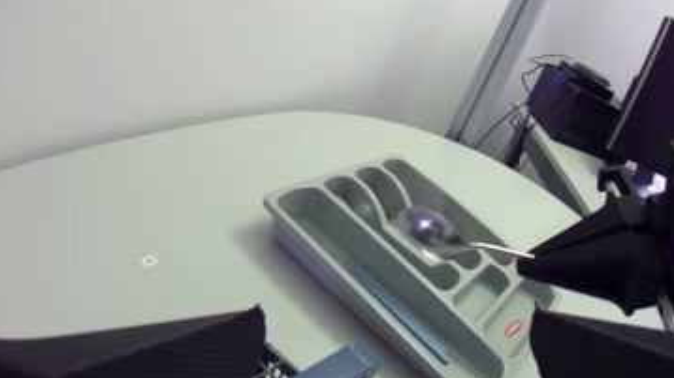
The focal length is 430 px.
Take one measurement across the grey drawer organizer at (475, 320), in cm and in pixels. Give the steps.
Physical span: about 36.5 cm
Edge pixels: (316, 179), (524, 361)
Span in pixels = sqrt((524 - 316)^2 + (361 - 179)^2) = 276 px
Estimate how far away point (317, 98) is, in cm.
90.1
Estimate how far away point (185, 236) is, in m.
0.482
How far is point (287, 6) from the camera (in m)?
0.680
